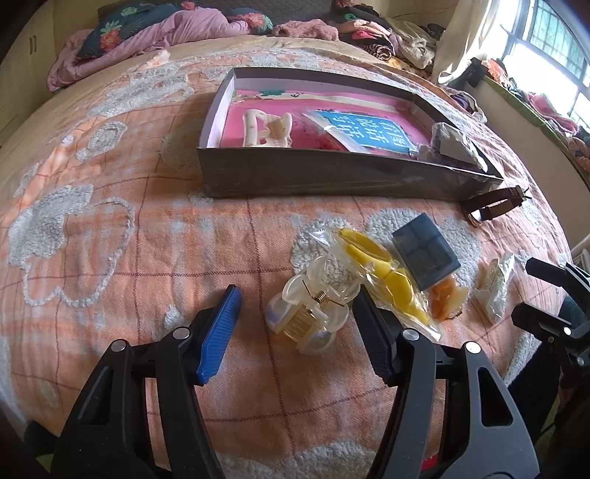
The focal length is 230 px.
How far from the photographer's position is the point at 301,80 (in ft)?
0.900

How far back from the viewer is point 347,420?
0.085m

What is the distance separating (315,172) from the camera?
0.465 ft

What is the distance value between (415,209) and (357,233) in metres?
0.083

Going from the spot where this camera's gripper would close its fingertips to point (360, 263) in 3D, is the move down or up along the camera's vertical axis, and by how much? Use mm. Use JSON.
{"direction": "up", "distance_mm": 21}

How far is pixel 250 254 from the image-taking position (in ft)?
0.421

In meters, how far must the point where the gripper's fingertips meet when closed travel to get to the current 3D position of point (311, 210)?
0.056

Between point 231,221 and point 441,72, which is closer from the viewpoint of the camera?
point 231,221

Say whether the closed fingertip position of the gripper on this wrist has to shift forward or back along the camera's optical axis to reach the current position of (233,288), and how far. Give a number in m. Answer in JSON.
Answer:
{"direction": "back", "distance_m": 0.022}

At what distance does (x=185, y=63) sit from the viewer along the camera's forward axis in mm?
408

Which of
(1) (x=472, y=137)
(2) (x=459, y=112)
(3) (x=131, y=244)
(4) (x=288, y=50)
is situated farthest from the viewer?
(4) (x=288, y=50)

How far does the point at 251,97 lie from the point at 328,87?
11.7 cm

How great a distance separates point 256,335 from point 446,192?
0.197 metres

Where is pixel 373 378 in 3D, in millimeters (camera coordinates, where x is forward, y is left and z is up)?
(97, -42, -76)

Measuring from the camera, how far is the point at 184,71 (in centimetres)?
34.9

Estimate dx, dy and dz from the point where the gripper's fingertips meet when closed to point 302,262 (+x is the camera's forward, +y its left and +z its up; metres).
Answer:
(0.001, -0.005, 0.019)

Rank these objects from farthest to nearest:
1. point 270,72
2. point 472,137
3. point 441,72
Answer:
point 441,72 > point 472,137 > point 270,72

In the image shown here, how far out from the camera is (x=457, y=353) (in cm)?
6.1

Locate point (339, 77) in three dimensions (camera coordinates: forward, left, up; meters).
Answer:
(0.276, -0.067, 0.237)

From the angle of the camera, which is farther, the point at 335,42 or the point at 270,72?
the point at 335,42

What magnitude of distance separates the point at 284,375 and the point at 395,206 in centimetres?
14.6

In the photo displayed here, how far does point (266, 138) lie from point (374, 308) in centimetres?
13.0

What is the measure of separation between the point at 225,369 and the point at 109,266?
9.5cm

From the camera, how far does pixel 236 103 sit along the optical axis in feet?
0.787

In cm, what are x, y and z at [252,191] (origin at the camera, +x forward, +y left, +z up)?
(14.8, 2.8, 2.9)

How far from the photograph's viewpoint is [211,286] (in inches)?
4.55

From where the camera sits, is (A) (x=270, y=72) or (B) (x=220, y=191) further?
(A) (x=270, y=72)
